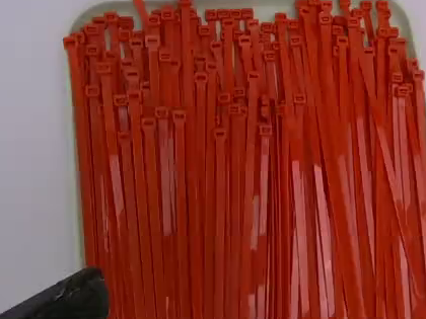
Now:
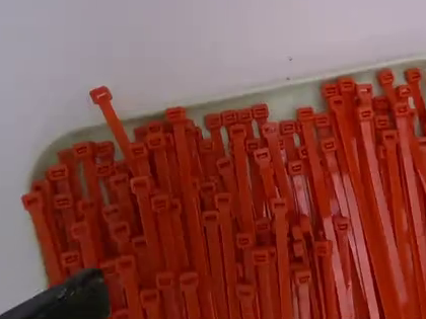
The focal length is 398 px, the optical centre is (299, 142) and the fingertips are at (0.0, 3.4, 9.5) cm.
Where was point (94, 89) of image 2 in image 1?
out of view
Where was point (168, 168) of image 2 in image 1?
[174, 37]
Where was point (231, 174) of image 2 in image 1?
[220, 53]
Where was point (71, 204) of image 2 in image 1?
[98, 52]
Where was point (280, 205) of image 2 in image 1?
[254, 77]
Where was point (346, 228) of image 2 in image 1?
[302, 100]
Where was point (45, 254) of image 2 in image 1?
[74, 84]
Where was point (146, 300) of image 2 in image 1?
[145, 124]
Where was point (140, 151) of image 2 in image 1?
[155, 20]
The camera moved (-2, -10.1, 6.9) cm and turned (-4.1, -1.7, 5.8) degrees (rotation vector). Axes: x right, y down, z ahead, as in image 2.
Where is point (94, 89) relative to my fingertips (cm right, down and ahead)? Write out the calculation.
Same point in image 1: out of view, so can't triangulate
Depth ≈ 21.1 cm
Right of the camera = (x - centre x) * depth / focal length = (94 - 299) * 21.1 / 398 = -10.9 cm
Down from the camera = (y - centre y) * depth / focal length = (89 - 142) * 21.1 / 398 = -2.8 cm
Offset = (right, down, depth) - fingertips = (-10.9, -2.8, 21.1) - (0.0, 3.4, 9.5) = (-10.9, -6.2, 11.6) cm
Would the fingertips close on that exact spot? no
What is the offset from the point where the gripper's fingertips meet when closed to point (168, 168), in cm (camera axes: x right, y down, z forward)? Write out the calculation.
Same point in image 1: (174, 37)
Lens distortion: small
With the camera's turn undone = (174, 37) rotated by (4.1, 1.7, -5.8) degrees = (173, 20)
Parallax in y = 20 - 168 = -148 px
Pixels from centre = 20 - 142 = -122 px
Depth = (focal length * move down - pixels from centre * move ahead) / parallax = (398 * (-10.1) - (-122) * 6.9) / (-148) = (-4019.8 - (-841.8)) / (-148) = -3178 / (-148) = 21.5 cm
Right of the camera = (x - centre x) * depth / focal length = (168 - 299) * 21.5 / 398 = -7.1 cm
Down from the camera = (y - centre y) * depth / focal length = (168 - 142) * 21.5 / 398 = 1.4 cm
Offset = (right, down, depth) - fingertips = (-7.1, 1.4, 21.5) - (0.0, 3.4, 9.5) = (-7.1, -2.0, 12.0) cm
Would the fingertips close on that exact spot? no
